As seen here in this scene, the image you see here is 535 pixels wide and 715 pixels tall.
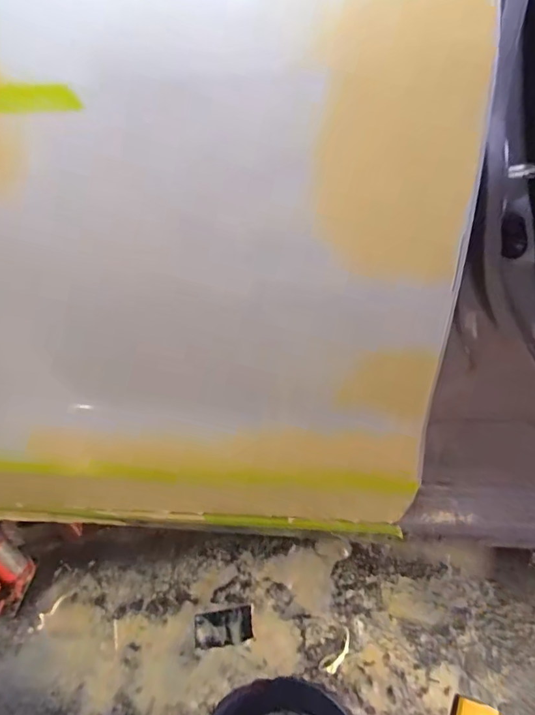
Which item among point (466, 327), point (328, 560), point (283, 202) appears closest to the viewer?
point (466, 327)

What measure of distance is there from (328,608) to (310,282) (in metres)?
0.690

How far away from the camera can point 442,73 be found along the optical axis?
311 millimetres

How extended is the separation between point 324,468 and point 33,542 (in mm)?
848

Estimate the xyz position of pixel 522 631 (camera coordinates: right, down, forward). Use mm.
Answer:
(475, 511, 822)

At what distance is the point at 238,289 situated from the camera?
59.3 cm

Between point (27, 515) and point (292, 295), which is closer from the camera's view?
point (292, 295)

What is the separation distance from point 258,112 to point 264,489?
1.554ft

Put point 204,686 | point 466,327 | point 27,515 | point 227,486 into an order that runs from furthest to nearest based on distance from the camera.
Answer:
1. point 204,686
2. point 27,515
3. point 227,486
4. point 466,327

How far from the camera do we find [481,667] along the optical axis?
0.779 meters

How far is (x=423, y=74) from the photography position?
1.047 ft

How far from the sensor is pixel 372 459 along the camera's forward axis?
1.895ft

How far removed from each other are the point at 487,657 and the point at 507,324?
2.220ft

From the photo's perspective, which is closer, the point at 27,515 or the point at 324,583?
the point at 27,515

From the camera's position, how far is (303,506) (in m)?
0.606

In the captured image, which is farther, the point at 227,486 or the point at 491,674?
the point at 491,674

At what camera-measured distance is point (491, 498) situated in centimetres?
61.7

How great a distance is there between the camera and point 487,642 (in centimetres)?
81.0

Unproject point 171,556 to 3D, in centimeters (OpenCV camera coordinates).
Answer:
(-22.1, 45.8, 101.8)

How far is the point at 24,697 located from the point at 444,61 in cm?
114.1

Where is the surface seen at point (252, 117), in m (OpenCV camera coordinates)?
(-0.016, -0.263, 0.480)

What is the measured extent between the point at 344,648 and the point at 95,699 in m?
0.466

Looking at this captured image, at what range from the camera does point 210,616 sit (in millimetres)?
898
